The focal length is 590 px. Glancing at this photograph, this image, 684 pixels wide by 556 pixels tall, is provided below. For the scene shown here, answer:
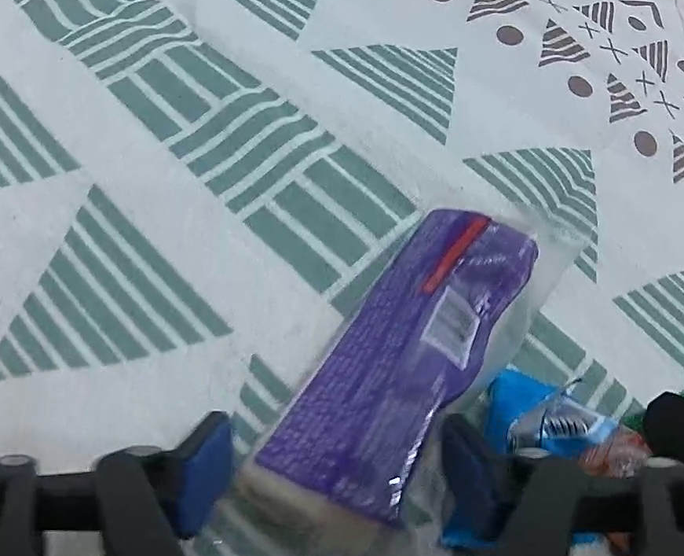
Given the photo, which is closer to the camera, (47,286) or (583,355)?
(47,286)

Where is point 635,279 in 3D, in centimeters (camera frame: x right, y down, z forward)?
(12.2, 0.0, 22.1)

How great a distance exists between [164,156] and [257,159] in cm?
3.5

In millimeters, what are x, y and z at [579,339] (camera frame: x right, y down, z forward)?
(86, 22, 200)

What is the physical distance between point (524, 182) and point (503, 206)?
0.062 ft

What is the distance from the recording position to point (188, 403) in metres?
0.16

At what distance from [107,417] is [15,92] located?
0.14 metres

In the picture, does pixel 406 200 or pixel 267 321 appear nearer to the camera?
pixel 267 321

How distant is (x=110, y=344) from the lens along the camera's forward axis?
0.539 feet

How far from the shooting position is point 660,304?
0.22 meters

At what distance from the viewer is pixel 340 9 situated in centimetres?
26.7

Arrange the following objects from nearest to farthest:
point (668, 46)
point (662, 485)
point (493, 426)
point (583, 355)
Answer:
point (662, 485) → point (493, 426) → point (583, 355) → point (668, 46)

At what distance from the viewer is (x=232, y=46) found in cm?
23.9

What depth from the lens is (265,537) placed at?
145 mm

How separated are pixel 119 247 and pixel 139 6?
5.23 inches

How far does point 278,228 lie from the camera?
19.9 centimetres

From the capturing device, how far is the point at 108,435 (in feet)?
0.49
